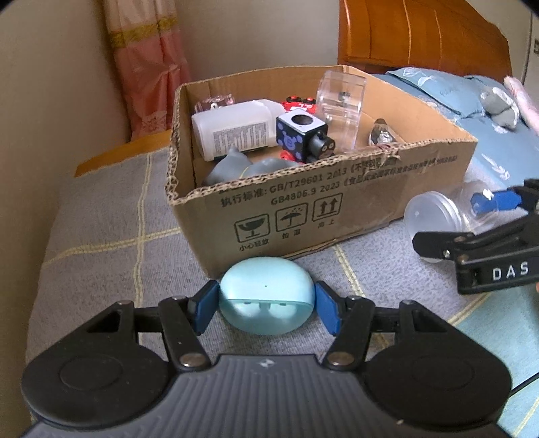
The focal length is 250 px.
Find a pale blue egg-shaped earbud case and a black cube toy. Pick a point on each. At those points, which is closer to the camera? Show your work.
Pale blue egg-shaped earbud case: at (266, 295), depth ≈ 13.0 cm
Black cube toy: at (302, 134), depth ≈ 17.9 cm
Comparison: 13.0 < 17.9
Answer: pale blue egg-shaped earbud case
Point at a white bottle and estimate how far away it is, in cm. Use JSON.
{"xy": [246, 125], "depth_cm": 20.8}
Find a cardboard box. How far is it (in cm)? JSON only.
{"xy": [300, 210], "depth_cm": 14.6}
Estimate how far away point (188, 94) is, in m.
0.28
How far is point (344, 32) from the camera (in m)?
0.79
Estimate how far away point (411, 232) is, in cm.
18.0
